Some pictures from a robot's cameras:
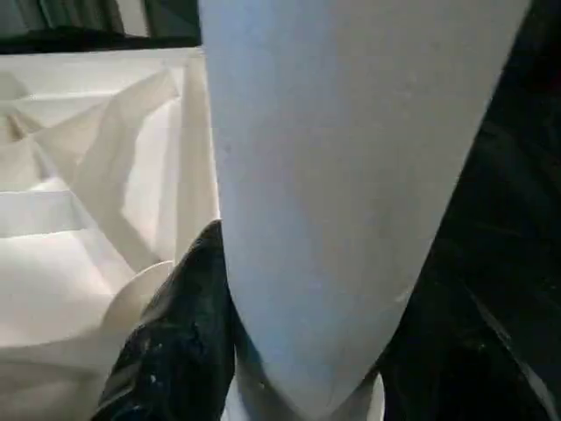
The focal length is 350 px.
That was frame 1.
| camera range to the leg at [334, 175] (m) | 0.050 |
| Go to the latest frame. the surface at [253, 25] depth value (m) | 0.043 |
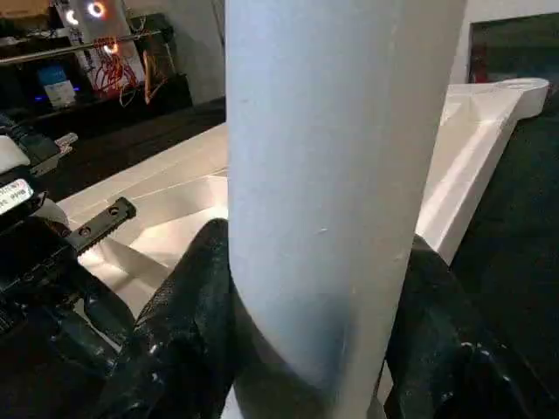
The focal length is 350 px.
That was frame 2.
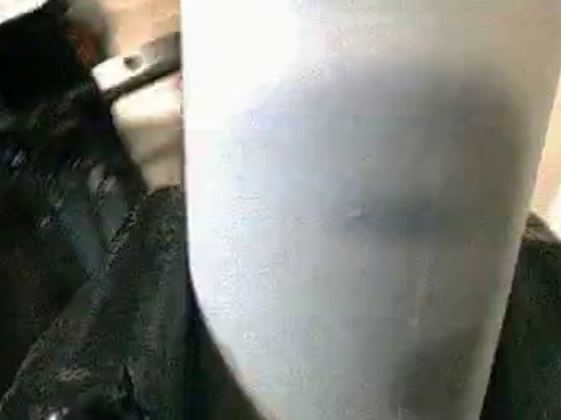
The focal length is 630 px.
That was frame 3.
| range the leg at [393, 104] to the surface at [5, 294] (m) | 0.202 |
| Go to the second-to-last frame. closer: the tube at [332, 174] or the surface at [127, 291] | tube at [332, 174] |
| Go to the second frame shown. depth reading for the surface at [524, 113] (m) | 0.444 |
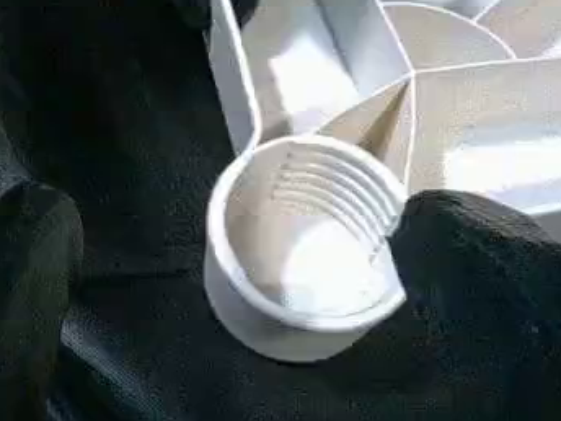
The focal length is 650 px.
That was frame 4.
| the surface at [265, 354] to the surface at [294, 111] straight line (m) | 0.095 |
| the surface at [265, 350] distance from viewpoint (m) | 0.184 |
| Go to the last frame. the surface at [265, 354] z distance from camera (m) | 0.188 |
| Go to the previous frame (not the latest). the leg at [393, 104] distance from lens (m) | 0.056 |
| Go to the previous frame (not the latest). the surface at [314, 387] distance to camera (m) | 0.072 |
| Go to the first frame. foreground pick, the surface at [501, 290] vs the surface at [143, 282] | surface at [143, 282] |
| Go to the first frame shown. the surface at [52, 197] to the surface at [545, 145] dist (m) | 0.455 |
